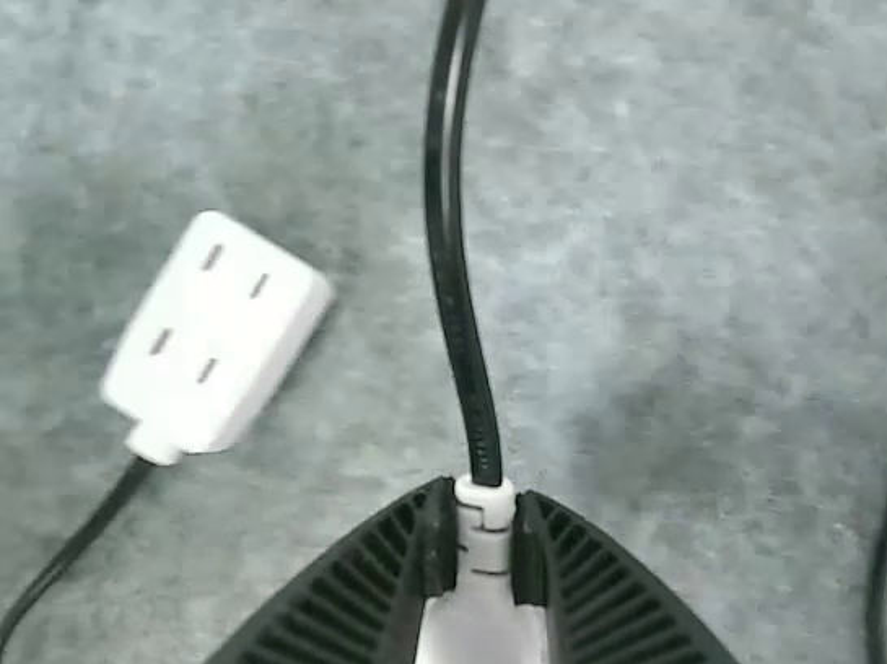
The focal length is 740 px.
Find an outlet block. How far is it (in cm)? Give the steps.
Position in the image: (214, 349)
Opposite edges: (139, 458), (272, 244)
Size in the image = sqrt((272 - 139)**2 + (458 - 244)**2) = 252 px
Real size ~ 5.9 cm
Distance = focal length * real size / size in the image = 740 * 5.9 / 252 = 17.3 cm
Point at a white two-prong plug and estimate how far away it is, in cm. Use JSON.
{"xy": [480, 637], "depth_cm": 13.7}
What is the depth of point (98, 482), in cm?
18.7
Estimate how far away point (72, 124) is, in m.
0.191
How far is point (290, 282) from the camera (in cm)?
17.2
